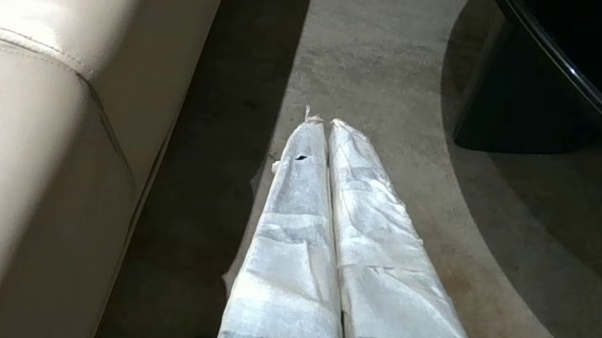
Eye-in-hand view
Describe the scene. Two gripper fingers wrapped in whitish material point out over a grey-brown floor. A beige, stitched piece of furniture that looks like a sofa is on the left, and a glossy black object stands at the upper right. Bright light casts strong shadows across the floor.
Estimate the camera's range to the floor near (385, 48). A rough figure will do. Approx. 0.93 m.
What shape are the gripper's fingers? Long and tapered, narrowing toward the tips
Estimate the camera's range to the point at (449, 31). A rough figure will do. Approx. 0.97 m.
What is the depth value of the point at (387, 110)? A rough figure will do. Approx. 0.87 m.
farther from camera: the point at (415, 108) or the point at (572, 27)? The point at (415, 108).
